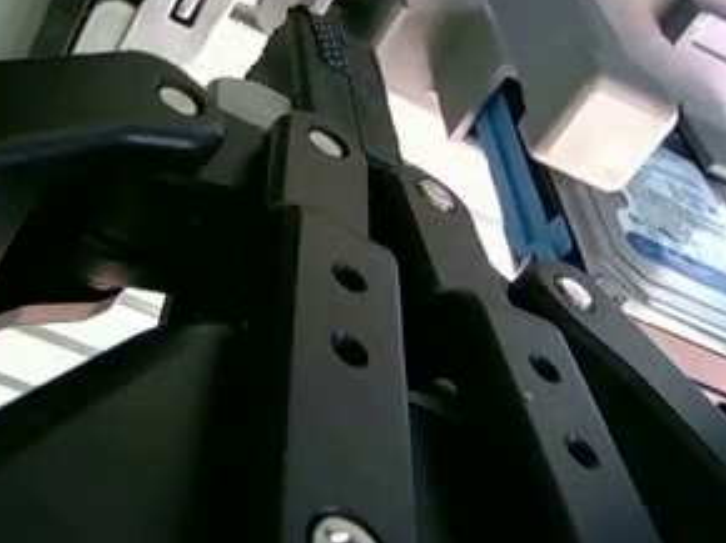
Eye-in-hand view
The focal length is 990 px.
The distance between the lens and the disk at (697, 226) is 34.2 centimeters.
Comparing the surface at (181, 216) and the surface at (674, 13), the smaller distance from the camera belongs to the surface at (181, 216).
Comparing how far the surface at (371, 173) and the surface at (301, 243) are from the camera, the nearer is the surface at (301, 243).
Straight-line distance, the disk at (697, 226) to the surface at (674, 13): 9.1 centimeters.
The distance from the camera to the surface at (414, 258) comes out to 11.4 centimeters.
The surface at (266, 329) sits 8.7 centimeters from the camera.
A string stretched from the surface at (266, 329) to the surface at (301, 243) would measure 1.2 centimeters.
